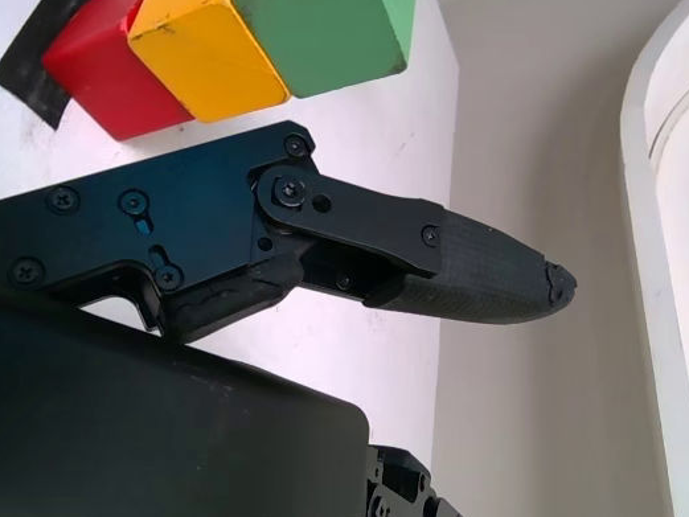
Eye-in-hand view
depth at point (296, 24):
18 cm
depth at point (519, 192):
81 cm
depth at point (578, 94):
85 cm
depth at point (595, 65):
86 cm
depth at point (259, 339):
34 cm
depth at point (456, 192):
86 cm
